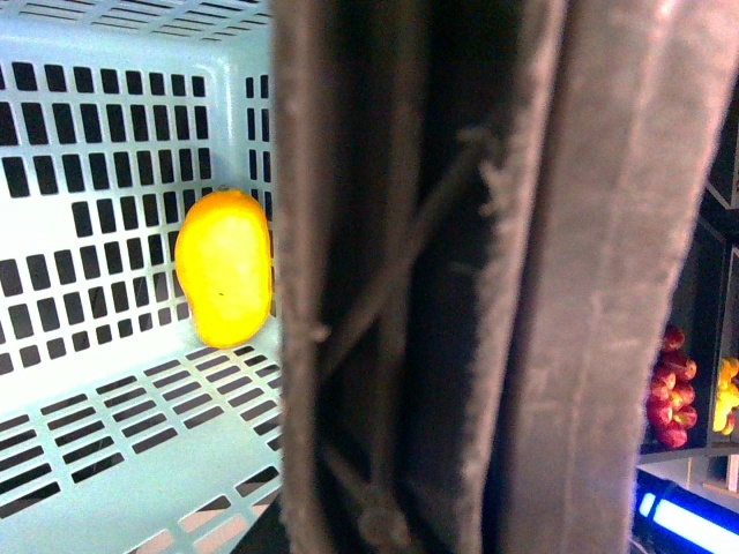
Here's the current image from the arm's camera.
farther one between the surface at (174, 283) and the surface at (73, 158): the surface at (174, 283)
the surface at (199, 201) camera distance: 10.8 inches
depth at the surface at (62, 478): 8.8 inches
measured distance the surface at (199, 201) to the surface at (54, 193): 2.9 inches
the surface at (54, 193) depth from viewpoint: 9.7 inches
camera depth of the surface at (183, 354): 12.3 inches
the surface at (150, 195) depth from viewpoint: 11.0 inches
